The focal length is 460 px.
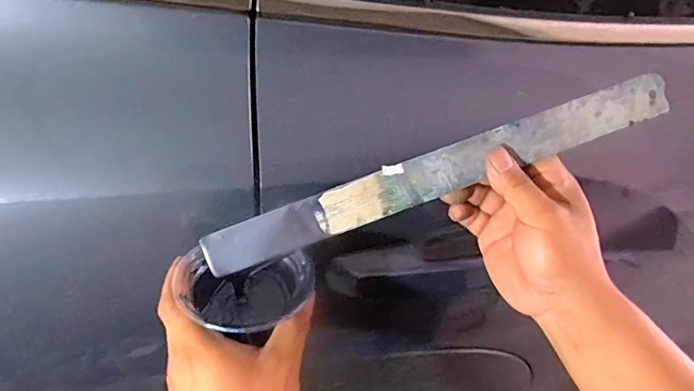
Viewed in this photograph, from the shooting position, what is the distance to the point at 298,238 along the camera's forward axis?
31.4 centimetres

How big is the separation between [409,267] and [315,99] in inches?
6.22

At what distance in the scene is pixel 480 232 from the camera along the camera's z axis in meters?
0.356

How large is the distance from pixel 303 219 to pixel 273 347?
0.083 meters

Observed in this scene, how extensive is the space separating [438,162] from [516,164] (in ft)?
0.176

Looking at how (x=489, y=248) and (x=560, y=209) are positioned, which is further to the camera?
(x=489, y=248)

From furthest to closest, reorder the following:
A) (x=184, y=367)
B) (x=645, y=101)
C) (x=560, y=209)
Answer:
(x=645, y=101)
(x=560, y=209)
(x=184, y=367)

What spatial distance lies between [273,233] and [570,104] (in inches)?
8.97

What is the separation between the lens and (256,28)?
0.346m

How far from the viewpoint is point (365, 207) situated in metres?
0.317

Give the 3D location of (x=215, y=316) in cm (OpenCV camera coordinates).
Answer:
(-9.1, 8.4, 32.1)

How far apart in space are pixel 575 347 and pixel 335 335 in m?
0.276

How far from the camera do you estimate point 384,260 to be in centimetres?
39.4

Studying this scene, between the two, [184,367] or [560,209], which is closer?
[184,367]

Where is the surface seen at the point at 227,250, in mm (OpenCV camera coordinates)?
(-80, 37, 310)

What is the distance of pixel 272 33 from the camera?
0.349m

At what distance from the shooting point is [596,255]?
0.300 metres

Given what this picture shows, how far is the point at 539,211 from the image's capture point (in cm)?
29.9

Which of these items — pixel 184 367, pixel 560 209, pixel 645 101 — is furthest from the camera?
pixel 645 101

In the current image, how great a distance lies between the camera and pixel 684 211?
6.733 ft

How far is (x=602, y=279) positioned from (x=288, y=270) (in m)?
0.212

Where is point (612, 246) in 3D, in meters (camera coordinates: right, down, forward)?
(1.281, 0.248, 2.237)

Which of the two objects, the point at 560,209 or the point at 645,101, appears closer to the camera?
the point at 560,209
